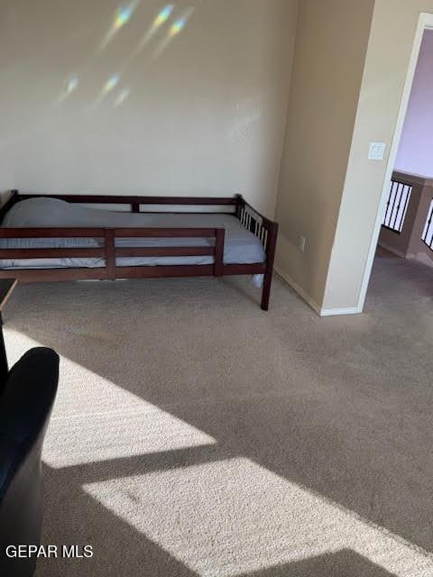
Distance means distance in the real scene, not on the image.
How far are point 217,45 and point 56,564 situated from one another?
358cm

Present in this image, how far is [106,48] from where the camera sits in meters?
3.25

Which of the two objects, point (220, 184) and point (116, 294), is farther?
point (220, 184)

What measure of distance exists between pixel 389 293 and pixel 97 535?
9.77ft

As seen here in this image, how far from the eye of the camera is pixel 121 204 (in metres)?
3.68

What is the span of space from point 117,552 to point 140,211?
2.86 m

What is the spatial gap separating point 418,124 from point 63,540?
5.74m

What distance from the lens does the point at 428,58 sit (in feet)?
16.5

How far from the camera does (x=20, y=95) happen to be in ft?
10.7

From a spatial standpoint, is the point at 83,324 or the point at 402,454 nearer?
the point at 402,454

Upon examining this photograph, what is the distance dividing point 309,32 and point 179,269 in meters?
2.13

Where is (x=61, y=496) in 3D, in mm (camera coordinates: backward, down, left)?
(-1562, 781, 581)

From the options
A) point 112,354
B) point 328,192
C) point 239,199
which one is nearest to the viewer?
point 112,354

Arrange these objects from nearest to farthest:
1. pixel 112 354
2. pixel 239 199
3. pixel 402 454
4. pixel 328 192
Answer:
pixel 402 454
pixel 112 354
pixel 328 192
pixel 239 199

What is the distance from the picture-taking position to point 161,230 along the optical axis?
2.78m

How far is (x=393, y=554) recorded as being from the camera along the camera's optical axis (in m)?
1.43

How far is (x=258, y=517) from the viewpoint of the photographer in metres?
1.54

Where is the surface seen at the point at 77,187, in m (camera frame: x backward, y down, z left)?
(-3.61, -0.88, 1.21)

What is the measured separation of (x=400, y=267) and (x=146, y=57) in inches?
121

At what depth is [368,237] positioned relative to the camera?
298 centimetres

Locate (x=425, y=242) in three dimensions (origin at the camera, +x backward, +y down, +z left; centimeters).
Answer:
(-451, -50, -227)

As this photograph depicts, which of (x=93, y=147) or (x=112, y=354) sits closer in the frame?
(x=112, y=354)

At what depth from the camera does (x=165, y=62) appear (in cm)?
337
